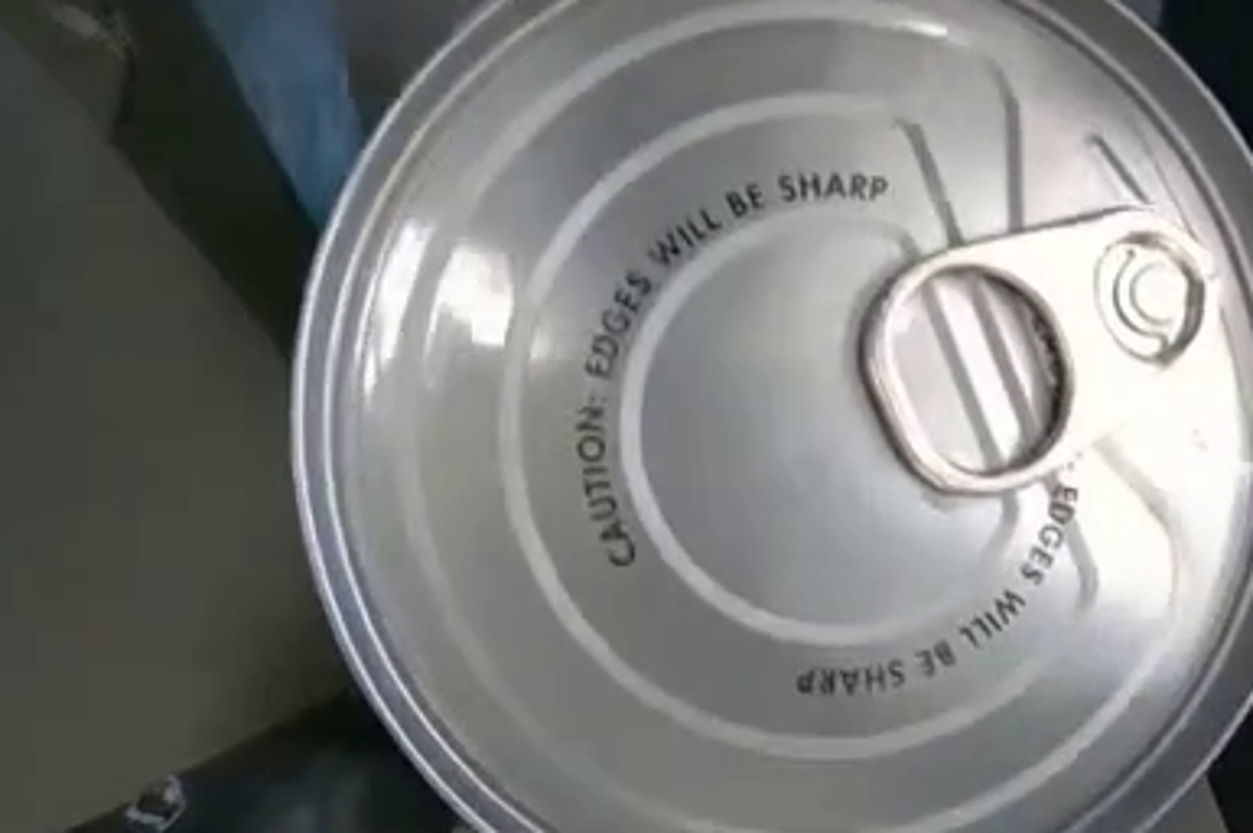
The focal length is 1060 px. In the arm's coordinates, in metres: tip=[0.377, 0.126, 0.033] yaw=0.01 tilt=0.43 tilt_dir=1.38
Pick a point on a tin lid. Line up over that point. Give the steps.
Tin lid: at (812, 652)
Where the gripper would land: (861, 701)
Gap right in the image ≈ -0.009 m
Gap up in the image ≈ 0.007 m
Image right, in the arm's axes = (cos(yaw), sin(yaw)) = (cos(0.01), sin(0.01)) = (1.000, 0.010)
Image up, in the arm's axes = (-sin(yaw), cos(yaw)) = (-0.010, 1.000)
Move = gap right × image right + gap up × image up = -0.009 × (1.000, 0.010) + 0.007 × (-0.010, 1.000) = (-0.009, 0.007) m
Target = tip + move = (0.377, 0.126) + (-0.009, 0.007) = (0.368, 0.133) m
Length of the move = √((-0.009)² + 0.007²) = 0.011 m
Already lined up (within 0.02 m)? 0.011 < 0.02, so yes
